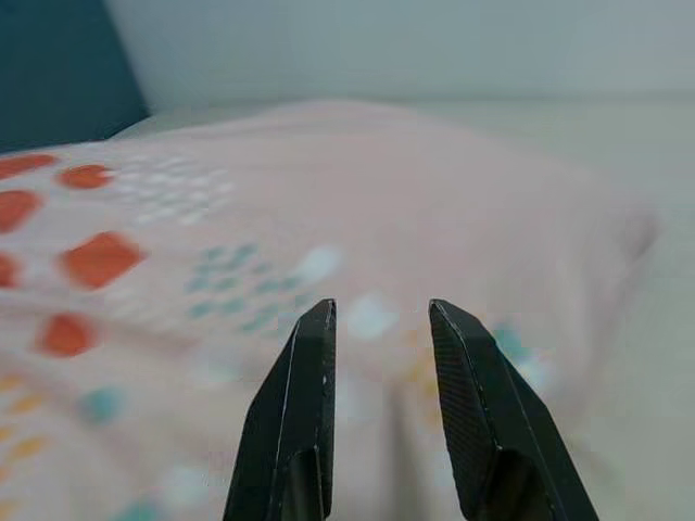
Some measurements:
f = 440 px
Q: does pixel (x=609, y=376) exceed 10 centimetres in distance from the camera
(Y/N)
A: Y
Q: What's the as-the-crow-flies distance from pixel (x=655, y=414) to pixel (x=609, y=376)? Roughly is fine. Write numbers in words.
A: Three centimetres
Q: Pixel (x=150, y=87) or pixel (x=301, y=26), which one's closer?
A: Pixel (x=301, y=26)
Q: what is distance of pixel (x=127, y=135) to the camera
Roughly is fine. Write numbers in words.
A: Eighty-eight centimetres
